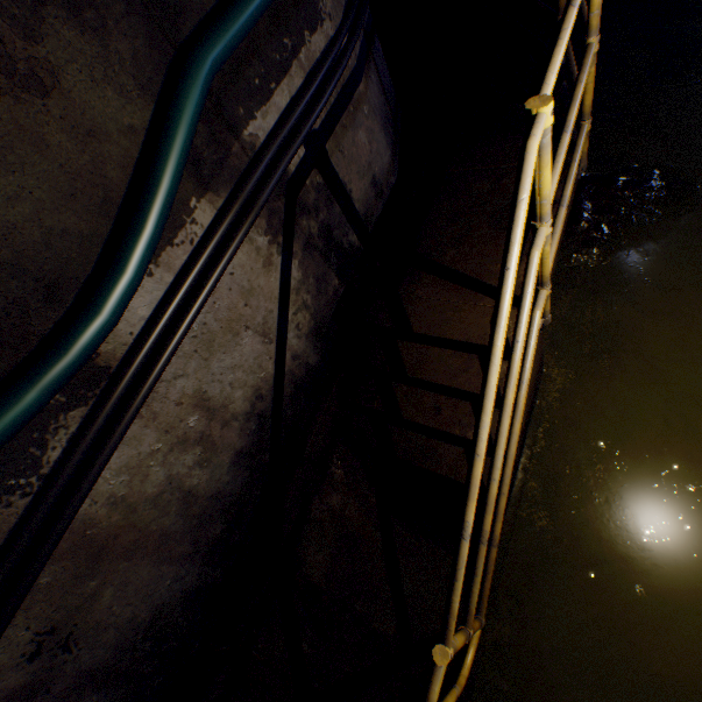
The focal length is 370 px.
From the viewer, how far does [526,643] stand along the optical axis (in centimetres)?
229

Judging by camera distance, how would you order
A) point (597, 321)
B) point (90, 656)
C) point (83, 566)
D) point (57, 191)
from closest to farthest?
point (57, 191) < point (83, 566) < point (90, 656) < point (597, 321)

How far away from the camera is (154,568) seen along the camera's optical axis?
1975 mm

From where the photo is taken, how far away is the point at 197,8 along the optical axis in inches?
61.3

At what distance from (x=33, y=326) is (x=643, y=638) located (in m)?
3.33

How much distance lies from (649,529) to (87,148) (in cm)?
345

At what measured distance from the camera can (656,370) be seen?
2.63 meters

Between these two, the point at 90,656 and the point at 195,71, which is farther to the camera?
the point at 90,656

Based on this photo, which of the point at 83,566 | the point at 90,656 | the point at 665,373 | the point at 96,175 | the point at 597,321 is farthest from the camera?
the point at 597,321

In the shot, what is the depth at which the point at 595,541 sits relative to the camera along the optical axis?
2.36m

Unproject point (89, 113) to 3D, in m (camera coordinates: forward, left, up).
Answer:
(1.33, 0.93, 0.85)

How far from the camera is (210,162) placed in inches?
69.5

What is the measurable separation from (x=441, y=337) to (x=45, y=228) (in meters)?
1.97

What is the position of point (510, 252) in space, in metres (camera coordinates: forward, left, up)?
(1.17, -0.51, 0.31)

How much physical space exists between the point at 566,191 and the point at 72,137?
236cm

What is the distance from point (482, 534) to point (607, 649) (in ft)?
4.05

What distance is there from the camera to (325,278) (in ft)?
8.79

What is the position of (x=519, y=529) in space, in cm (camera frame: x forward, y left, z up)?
(256, -116, -122)

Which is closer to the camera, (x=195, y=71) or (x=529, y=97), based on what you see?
(x=195, y=71)

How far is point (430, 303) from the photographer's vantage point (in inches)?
98.3

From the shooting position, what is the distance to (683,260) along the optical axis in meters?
2.87

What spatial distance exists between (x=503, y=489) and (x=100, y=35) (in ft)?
8.71

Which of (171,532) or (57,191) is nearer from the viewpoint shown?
(57,191)
